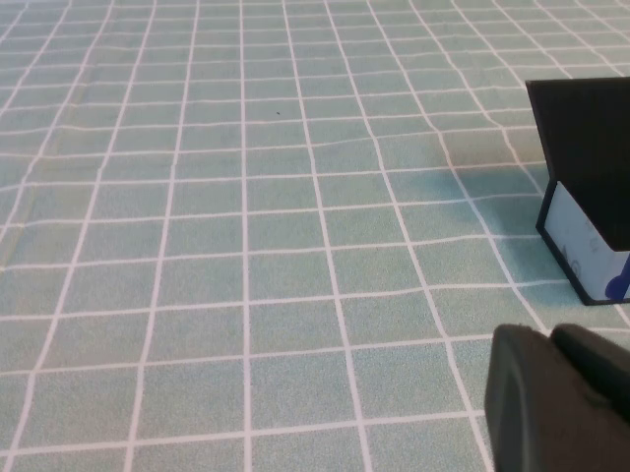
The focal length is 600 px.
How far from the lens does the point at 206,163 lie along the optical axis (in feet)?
1.417

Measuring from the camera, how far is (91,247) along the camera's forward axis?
1.179 feet

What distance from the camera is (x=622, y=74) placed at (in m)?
0.548

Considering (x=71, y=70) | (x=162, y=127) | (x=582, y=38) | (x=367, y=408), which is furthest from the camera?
(x=582, y=38)

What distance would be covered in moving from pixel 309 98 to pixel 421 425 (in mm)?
330

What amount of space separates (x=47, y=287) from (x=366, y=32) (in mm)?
441

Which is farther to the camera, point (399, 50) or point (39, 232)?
point (399, 50)

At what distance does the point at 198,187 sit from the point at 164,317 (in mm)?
123

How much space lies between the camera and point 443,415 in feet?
0.867

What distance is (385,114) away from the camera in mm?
489

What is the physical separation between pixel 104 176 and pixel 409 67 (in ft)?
0.986

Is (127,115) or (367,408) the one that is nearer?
(367,408)

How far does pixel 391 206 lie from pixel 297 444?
183 millimetres

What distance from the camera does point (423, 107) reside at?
1.634 feet

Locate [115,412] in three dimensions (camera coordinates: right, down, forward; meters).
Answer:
(-0.087, 0.073, 0.267)

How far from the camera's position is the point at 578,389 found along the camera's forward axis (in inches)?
3.39

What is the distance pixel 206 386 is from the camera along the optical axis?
27.7 centimetres

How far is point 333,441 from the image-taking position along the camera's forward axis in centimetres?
25.5

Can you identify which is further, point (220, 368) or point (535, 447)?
point (220, 368)

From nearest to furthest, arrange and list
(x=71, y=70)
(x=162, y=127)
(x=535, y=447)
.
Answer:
(x=535, y=447) → (x=162, y=127) → (x=71, y=70)

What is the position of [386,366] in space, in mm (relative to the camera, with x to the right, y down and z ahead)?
(35, 56, 286)

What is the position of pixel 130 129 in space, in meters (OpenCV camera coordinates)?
(-0.143, -0.095, 0.473)

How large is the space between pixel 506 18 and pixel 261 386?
0.557 metres
